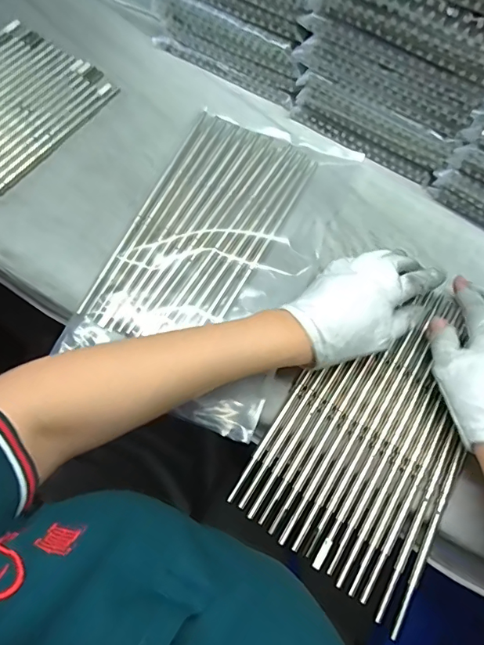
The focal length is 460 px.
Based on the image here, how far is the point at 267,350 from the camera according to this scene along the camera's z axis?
33.6 centimetres

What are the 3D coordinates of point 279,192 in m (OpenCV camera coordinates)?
(0.039, -0.134, 0.472)

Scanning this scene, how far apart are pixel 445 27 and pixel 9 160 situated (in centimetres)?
42.1

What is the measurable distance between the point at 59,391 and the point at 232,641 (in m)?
0.172

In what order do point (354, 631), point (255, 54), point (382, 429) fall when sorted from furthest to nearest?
point (255, 54) → point (382, 429) → point (354, 631)

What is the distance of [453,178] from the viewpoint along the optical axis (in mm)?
454

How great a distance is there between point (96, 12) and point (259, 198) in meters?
0.337

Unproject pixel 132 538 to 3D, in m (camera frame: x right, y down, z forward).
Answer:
(-0.055, 0.110, 0.231)

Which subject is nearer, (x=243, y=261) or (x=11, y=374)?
(x=11, y=374)

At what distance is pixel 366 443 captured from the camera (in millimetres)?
378

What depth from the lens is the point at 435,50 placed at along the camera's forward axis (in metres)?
0.379

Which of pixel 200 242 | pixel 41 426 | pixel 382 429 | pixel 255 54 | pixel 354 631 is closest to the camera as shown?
pixel 41 426

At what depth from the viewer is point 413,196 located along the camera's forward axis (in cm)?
48.6

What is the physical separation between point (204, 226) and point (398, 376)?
22.7cm

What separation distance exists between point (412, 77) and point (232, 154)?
0.599 feet

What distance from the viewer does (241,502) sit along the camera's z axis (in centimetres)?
35.2

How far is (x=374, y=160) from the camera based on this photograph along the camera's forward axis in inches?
19.87

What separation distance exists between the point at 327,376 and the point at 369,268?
98 mm

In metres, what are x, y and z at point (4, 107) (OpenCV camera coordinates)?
(-0.253, -0.229, 0.485)

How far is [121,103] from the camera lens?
1.674ft

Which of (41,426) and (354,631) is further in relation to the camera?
(354,631)

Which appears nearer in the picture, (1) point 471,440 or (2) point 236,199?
(1) point 471,440

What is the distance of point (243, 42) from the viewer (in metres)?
0.491
